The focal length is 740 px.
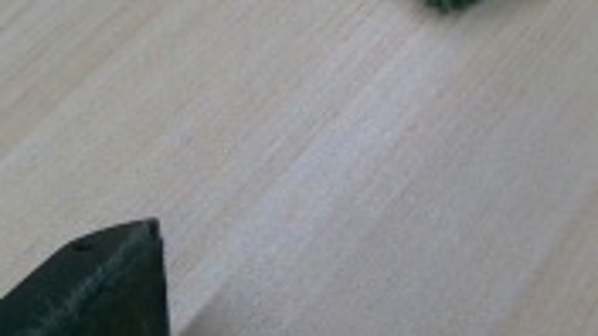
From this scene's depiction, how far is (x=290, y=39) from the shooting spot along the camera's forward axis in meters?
0.135

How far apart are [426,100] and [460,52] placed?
0.012 metres

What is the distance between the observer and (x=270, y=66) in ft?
0.433

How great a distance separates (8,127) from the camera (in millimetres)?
131

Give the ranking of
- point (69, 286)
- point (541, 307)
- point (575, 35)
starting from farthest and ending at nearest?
point (575, 35)
point (541, 307)
point (69, 286)

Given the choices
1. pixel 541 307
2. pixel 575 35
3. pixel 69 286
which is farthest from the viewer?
pixel 575 35

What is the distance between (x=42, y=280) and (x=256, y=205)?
0.047 metres

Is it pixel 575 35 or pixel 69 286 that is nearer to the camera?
pixel 69 286

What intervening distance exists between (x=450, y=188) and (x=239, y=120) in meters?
0.037

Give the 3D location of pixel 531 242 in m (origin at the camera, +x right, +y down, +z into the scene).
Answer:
(0.036, 0.011, 0.109)

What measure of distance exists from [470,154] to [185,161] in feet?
0.152

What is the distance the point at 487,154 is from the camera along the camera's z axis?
4.64 inches

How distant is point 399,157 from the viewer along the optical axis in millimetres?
120

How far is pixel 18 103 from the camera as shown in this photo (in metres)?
0.133

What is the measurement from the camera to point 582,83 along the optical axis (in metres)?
0.123

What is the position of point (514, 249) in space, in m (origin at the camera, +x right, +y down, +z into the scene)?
(0.033, 0.012, 0.109)

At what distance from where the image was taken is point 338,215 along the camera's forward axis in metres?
0.115

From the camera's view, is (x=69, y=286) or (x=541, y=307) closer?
(x=69, y=286)

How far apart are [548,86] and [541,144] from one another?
0.039 feet

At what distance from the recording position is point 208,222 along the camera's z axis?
11.7cm

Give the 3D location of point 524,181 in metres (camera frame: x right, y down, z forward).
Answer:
(0.036, 0.002, 0.115)

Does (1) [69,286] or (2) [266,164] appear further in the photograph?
(2) [266,164]
